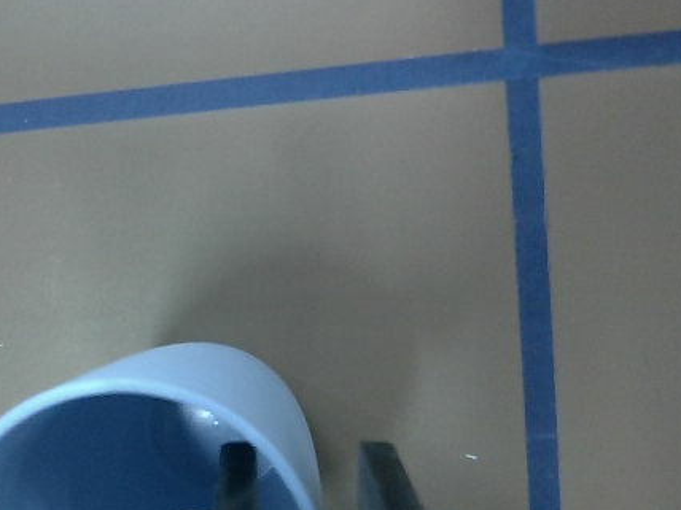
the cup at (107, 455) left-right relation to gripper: left
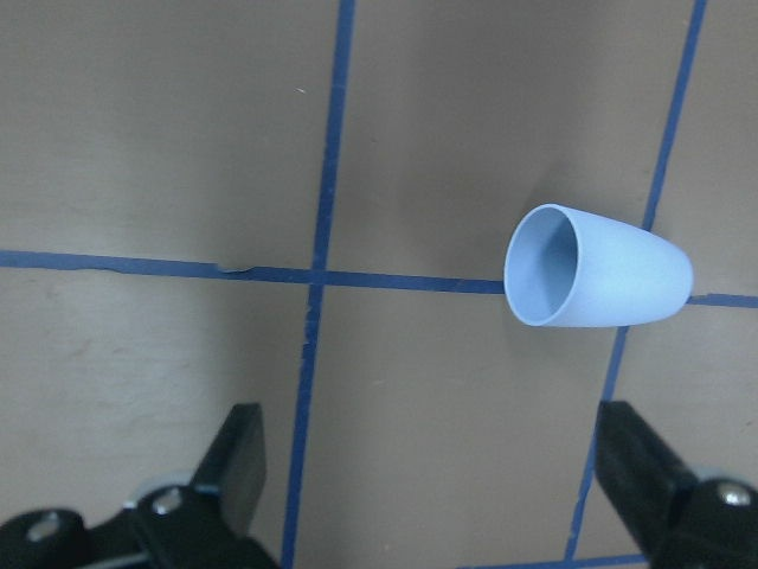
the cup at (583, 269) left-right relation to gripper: right
